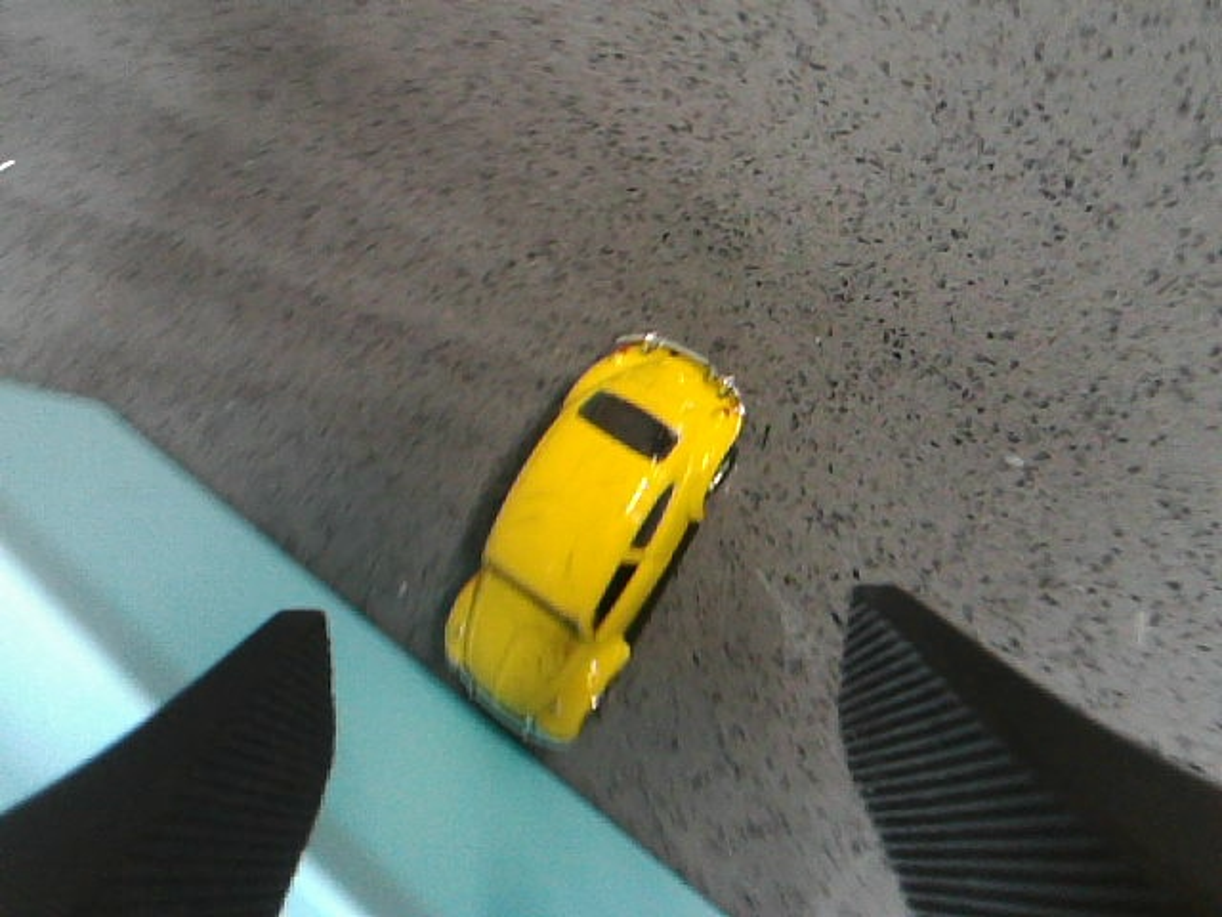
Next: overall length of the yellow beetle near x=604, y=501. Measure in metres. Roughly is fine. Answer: 0.11 metres
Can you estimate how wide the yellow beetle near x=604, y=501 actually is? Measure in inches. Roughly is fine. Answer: 2 inches
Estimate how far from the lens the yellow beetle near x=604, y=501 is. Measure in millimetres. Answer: 229 millimetres
